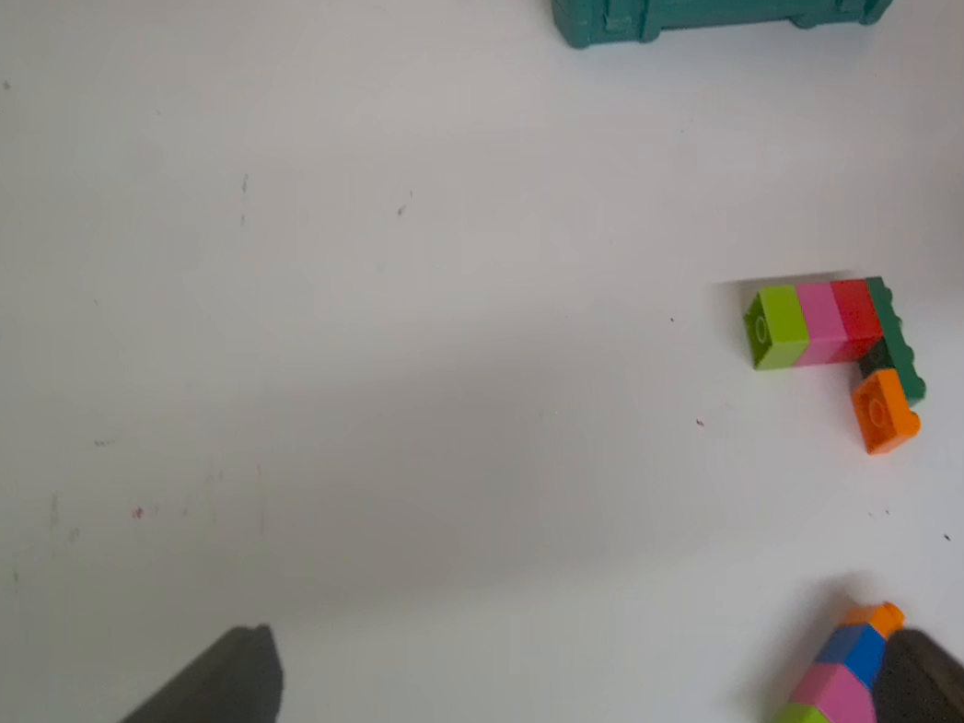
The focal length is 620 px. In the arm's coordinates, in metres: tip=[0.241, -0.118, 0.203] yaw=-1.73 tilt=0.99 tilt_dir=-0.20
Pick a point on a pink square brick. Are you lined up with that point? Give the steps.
Pink square brick: at (828, 333)
Spot straight below the gripper: (546, 677)
Error right in the image ≈ 0.136 m
Error up in the image ≈ 0.138 m
Image right, in the arm's axes = (cos(yaw), sin(yaw)) = (cos(-1.73), sin(-1.73)) = (-0.159, -0.987)
Image up, in the arm's axes = (-sin(yaw), cos(yaw)) = (0.987, -0.159)
Move = error right × image right + error up × image up = 0.136 × (-0.159, -0.987) + 0.138 × (0.987, -0.159) = (0.115, -0.156) m
Goal = tip + move = (0.241, -0.118) + (0.115, -0.156) = (0.356, -0.274) m
Length of the move = √(0.115² + (-0.156)²) = 0.194 m
Lined up (within 0.02 m)? 0.194 ≥ 0.02, so no
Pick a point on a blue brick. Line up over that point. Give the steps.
Blue brick: at (858, 645)
Spot straight below the gripper: (546, 677)
Error right in the image ≈ 0.128 m
Error up in the image ≈ 0.010 m
Image right, in the arm's axes = (cos(yaw), sin(yaw)) = (cos(-1.73), sin(-1.73)) = (-0.159, -0.987)
Image up, in the arm's axes = (-sin(yaw), cos(yaw)) = (0.987, -0.159)
Move = error right × image right + error up × image up = 0.128 × (-0.159, -0.987) + 0.010 × (0.987, -0.159) = (-0.010, -0.128) m
Goal = tip + move = (0.241, -0.118) + (-0.010, -0.128) = (0.231, -0.246) m
Length of the move = √((-0.010)² + (-0.128)²) = 0.128 m
Lined up already (within 0.02 m)? 0.128 ≥ 0.02, so no
